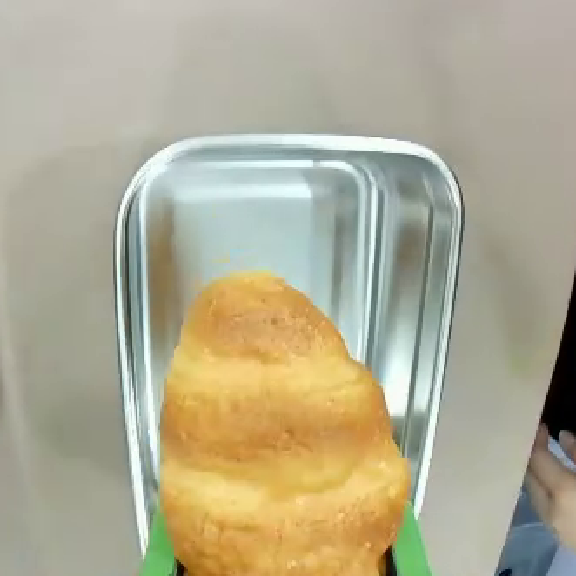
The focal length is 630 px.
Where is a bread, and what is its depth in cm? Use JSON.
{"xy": [277, 505], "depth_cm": 10.7}
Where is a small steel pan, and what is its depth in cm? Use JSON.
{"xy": [253, 209], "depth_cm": 25.9}
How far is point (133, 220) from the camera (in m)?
0.19
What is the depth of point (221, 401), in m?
0.11
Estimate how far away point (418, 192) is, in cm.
23.9
